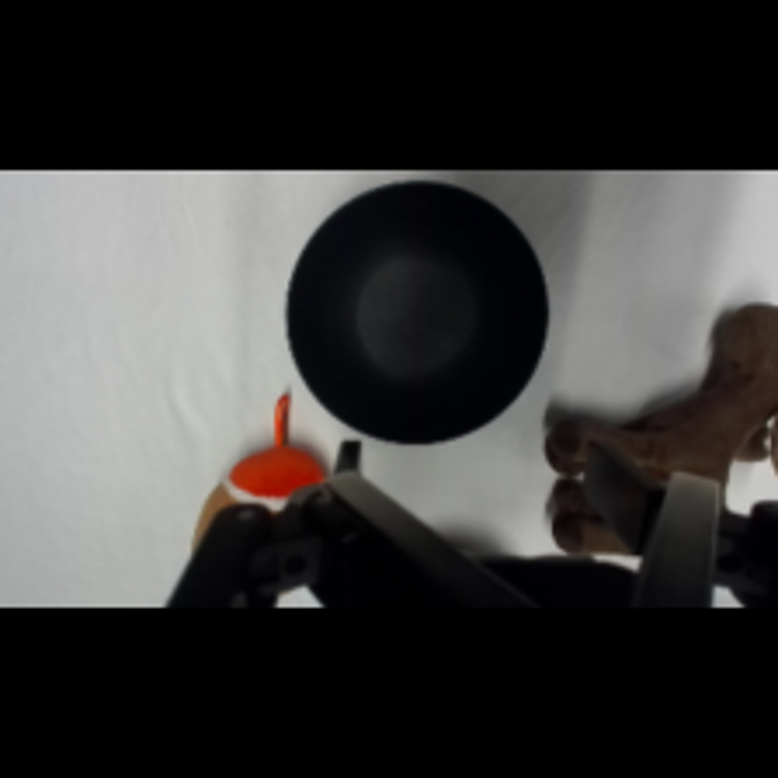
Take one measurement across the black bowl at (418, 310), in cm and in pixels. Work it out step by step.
True span ≈ 17.5 cm
Edges: (290, 314), (547, 314)
Span in pixels = 547 - 290 = 257 px
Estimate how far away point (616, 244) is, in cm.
32.2
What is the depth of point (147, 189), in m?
0.336
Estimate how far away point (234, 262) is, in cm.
34.3
